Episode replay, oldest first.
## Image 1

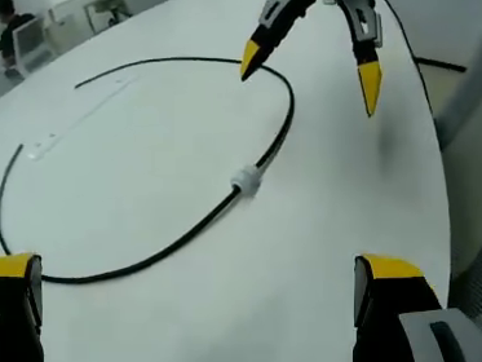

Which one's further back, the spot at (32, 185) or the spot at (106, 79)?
spot at (106, 79)
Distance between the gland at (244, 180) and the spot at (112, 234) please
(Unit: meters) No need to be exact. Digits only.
0.15
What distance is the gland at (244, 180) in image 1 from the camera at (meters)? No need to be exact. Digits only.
0.29
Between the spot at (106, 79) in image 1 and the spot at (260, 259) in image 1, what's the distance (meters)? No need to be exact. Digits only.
0.58
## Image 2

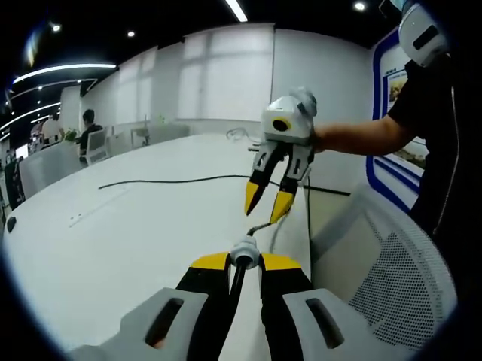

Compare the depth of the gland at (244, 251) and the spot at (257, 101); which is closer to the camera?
gland at (244, 251)
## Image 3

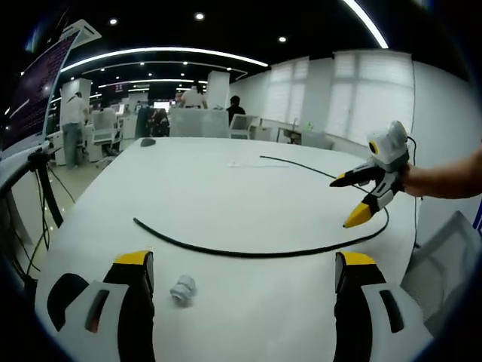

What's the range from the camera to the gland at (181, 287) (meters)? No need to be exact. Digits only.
0.14
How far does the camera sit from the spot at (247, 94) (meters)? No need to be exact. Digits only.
4.94
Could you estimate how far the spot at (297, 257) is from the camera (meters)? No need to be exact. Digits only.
0.22
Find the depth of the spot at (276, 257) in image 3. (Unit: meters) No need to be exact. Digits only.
0.22
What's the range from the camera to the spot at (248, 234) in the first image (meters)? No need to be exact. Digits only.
0.26
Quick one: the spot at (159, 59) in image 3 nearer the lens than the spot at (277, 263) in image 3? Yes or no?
No.
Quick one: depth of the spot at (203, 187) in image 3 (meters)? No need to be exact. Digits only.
0.40
